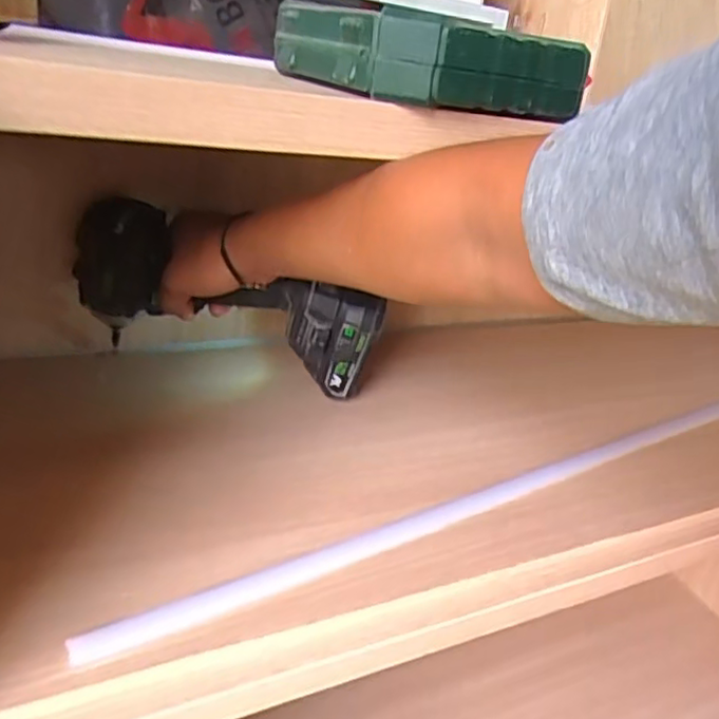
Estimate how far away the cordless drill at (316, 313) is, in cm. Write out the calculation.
Edge pixels: (73, 246), (364, 366)
Actual span ≈ 25.6 cm
Apparent span = √((364 - 73)² + (366 - 246)²) = 315 px
Focal length ≈ 670 px
Distance = focal length · actual span / apparent span = 670 · 25.6 / 315 = 54.5 cm
